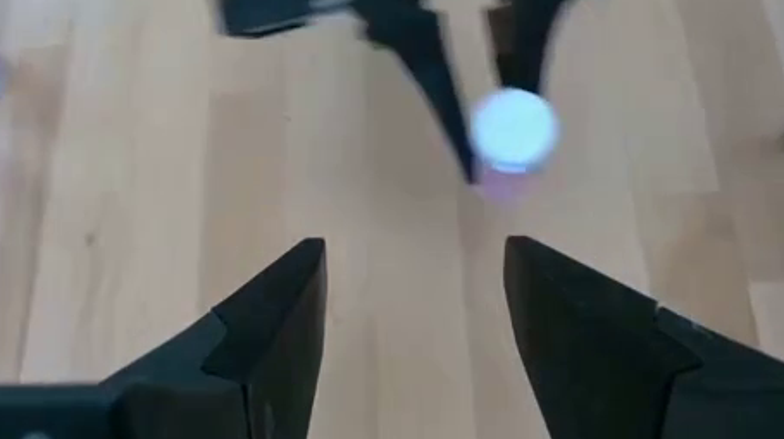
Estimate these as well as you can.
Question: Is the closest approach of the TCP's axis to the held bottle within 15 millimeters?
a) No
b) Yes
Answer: a

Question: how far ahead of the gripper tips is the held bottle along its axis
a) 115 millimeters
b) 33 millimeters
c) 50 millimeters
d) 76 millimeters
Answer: d

